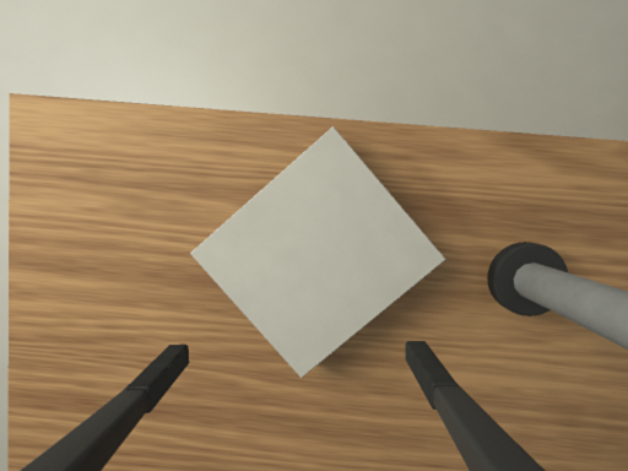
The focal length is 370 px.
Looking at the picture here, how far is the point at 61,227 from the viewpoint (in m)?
0.479

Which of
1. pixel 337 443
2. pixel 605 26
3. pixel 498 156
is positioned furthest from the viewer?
pixel 605 26

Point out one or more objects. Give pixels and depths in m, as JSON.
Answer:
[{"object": "box", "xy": [318, 253], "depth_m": 0.414}]

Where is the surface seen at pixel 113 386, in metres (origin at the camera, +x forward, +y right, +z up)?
(0.497, -0.270, -0.204)

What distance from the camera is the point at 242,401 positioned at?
49.3cm

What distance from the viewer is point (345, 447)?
1.621 ft

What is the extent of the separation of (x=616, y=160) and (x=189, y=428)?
2.111ft

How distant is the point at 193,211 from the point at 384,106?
0.961 m

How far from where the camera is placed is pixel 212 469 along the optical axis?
0.503 metres

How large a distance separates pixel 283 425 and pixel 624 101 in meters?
1.471

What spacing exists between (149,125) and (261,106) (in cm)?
85.5

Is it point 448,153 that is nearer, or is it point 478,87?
point 448,153

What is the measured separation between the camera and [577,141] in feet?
1.471

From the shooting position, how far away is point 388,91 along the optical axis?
1243mm

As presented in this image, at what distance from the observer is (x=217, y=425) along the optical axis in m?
0.497

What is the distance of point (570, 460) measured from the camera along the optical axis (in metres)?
0.486

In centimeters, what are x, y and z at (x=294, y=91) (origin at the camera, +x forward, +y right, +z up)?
(125.3, -6.5, 48.9)

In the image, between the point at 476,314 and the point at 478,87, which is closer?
the point at 476,314
